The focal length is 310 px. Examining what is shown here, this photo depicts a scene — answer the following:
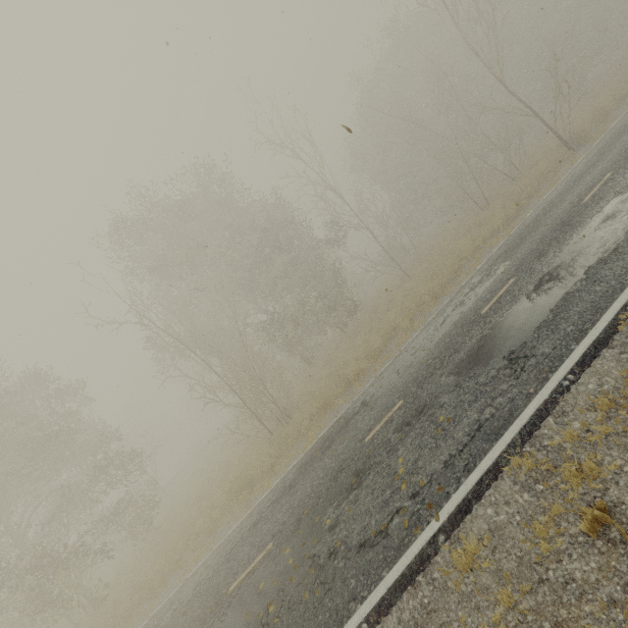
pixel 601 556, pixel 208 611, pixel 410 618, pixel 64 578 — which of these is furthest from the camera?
pixel 64 578

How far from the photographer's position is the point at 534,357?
609 cm

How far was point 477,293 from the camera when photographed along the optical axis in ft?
35.0

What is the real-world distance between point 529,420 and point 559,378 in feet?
3.04

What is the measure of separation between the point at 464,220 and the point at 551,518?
24847 millimetres

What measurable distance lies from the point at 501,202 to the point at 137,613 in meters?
27.3

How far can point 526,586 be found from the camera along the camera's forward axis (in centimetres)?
349

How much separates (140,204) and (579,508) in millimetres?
22742

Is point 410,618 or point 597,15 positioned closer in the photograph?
point 410,618

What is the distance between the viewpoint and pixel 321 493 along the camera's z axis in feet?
26.6

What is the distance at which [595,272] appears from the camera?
6703mm

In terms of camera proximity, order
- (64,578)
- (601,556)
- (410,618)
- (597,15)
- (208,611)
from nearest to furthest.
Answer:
(601,556) < (410,618) < (208,611) < (64,578) < (597,15)

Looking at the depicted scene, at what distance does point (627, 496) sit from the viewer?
137 inches

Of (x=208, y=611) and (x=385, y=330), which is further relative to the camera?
(x=385, y=330)

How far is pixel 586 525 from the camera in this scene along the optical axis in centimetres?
344

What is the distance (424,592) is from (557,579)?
1.77m

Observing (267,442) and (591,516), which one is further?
(267,442)

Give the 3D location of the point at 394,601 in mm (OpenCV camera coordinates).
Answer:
(1165, 4131, 4520)

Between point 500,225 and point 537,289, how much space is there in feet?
29.8

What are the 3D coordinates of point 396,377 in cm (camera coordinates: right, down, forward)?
(274, 209, 1038)

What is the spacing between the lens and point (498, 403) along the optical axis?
5.84 metres

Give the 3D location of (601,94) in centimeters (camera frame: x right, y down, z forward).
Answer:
(2030, -1551, 2220)

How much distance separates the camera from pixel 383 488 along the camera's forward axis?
6.43 metres
